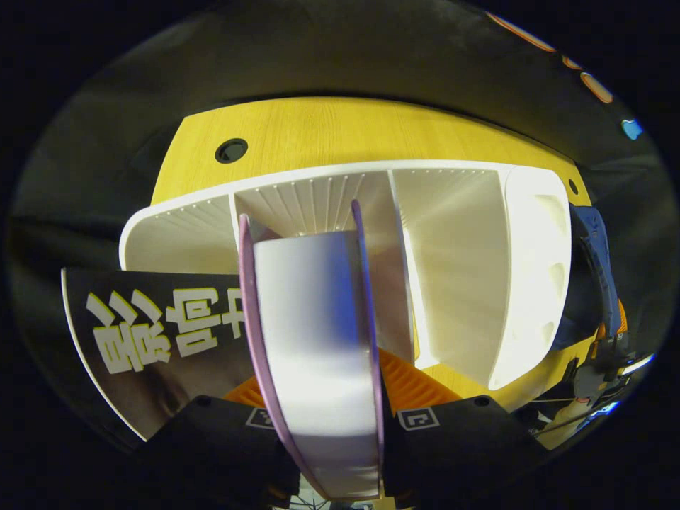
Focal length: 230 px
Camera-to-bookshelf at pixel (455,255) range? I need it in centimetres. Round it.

21 cm.

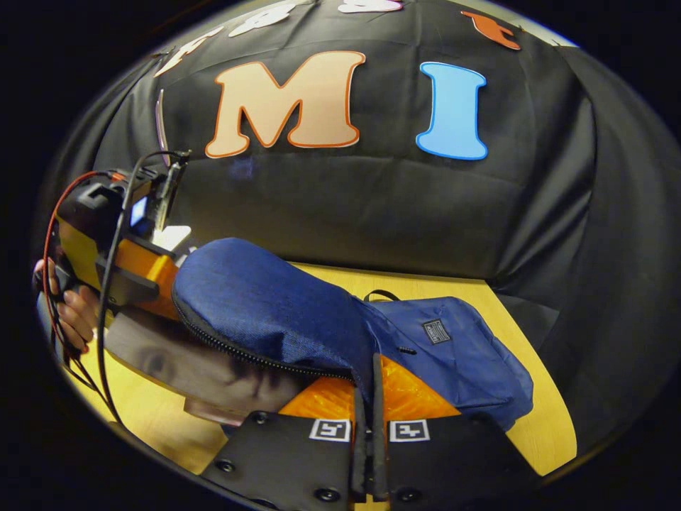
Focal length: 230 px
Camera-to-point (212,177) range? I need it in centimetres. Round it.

50 cm.

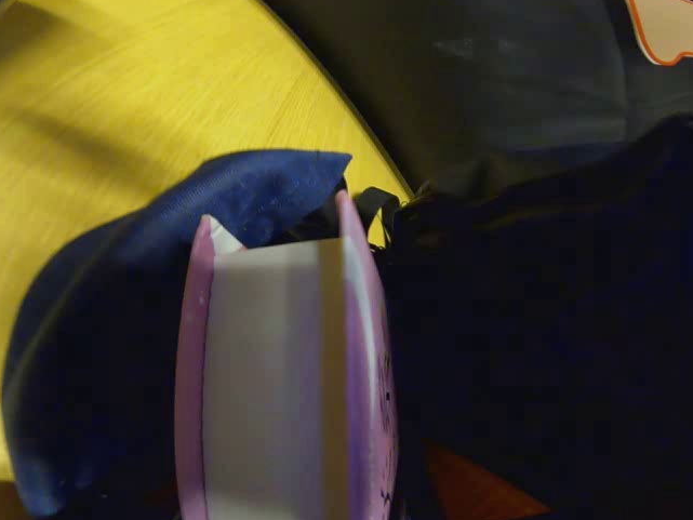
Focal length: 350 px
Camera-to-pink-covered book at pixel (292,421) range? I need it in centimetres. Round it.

5 cm.

